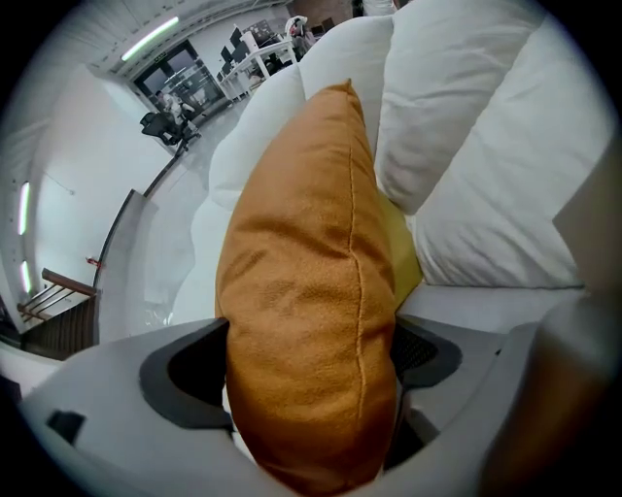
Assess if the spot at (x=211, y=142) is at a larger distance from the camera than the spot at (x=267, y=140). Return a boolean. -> true
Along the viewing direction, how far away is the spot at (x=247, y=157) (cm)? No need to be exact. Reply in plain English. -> The depth of the spot at (x=247, y=157) is 30 centimetres.
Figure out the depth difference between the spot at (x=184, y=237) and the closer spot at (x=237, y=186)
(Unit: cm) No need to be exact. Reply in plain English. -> The camera's distance to the spot at (x=184, y=237) is greater than its distance to the spot at (x=237, y=186) by 43 centimetres.
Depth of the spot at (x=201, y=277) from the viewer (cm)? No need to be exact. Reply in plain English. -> The distance from the camera to the spot at (x=201, y=277) is 29 centimetres.
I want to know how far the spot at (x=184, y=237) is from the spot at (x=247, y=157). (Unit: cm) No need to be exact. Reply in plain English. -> The 3D distance between the spot at (x=184, y=237) and the spot at (x=247, y=157) comes to 80 centimetres.
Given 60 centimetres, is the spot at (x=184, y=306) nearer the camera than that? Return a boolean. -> true
